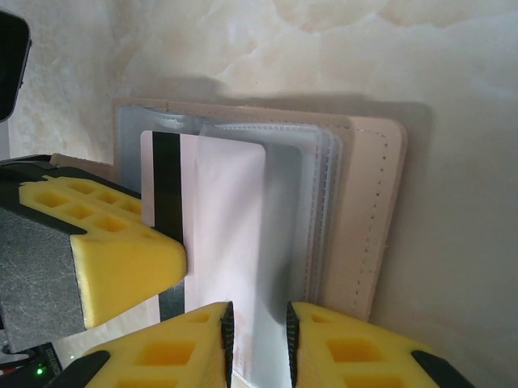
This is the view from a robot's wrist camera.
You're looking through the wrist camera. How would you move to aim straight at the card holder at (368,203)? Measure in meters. 0.027 meters right, 0.036 meters up
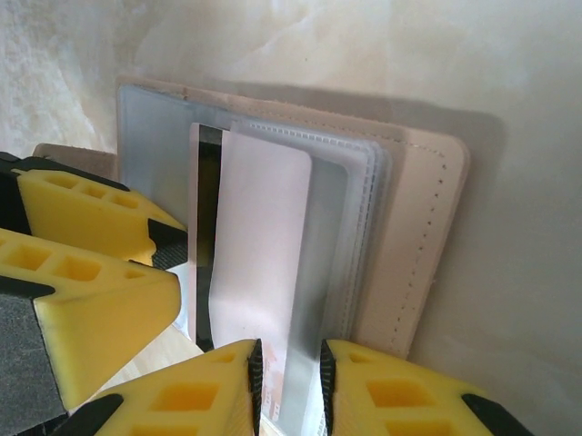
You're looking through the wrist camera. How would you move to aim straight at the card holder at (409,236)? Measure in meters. 0.026 meters right, 0.034 meters up
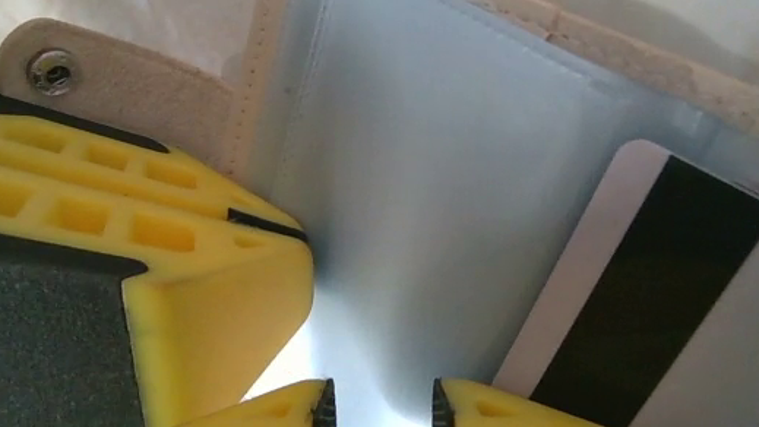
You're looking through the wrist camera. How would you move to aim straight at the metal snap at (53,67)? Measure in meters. 0.071 meters left, 0.043 meters up
